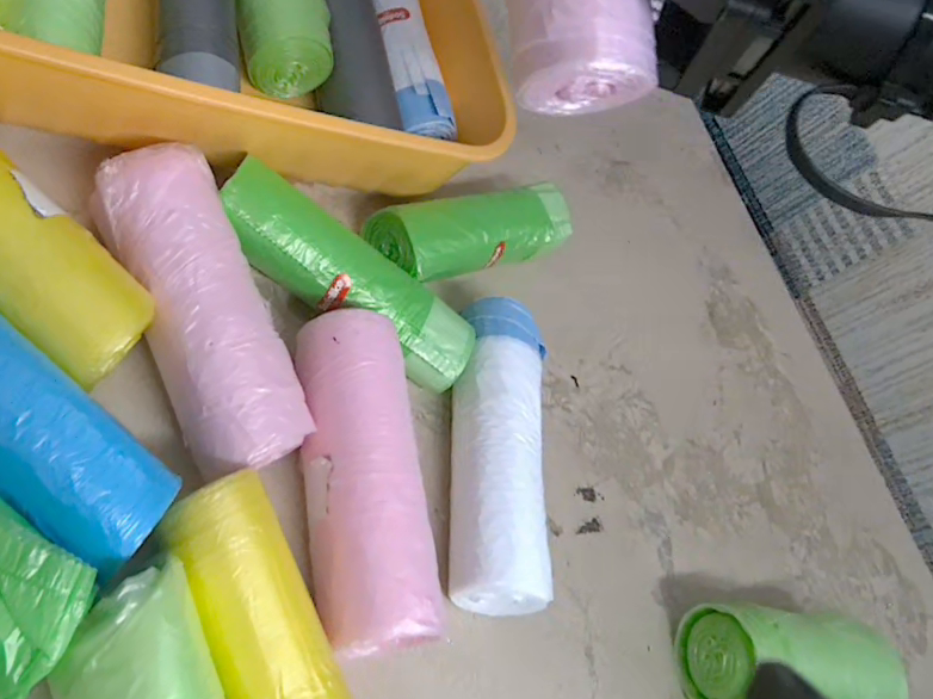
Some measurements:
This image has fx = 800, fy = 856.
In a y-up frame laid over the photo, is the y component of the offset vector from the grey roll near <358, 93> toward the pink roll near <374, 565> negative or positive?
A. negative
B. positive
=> A
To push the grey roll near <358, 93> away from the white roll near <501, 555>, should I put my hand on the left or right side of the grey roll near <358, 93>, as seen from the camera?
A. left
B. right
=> B
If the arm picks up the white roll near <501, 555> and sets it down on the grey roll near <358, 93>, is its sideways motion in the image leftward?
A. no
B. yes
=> B
